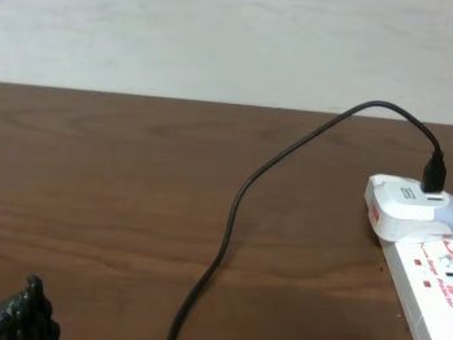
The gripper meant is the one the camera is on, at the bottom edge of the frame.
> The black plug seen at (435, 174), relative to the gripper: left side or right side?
right
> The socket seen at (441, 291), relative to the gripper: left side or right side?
right
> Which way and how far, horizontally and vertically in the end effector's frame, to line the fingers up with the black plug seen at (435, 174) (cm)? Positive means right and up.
14.4, -7.2
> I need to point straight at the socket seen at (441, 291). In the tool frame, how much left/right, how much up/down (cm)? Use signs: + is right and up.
13.1, -13.0
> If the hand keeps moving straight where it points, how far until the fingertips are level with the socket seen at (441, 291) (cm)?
16.5
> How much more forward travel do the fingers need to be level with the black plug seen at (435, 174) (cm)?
23.9
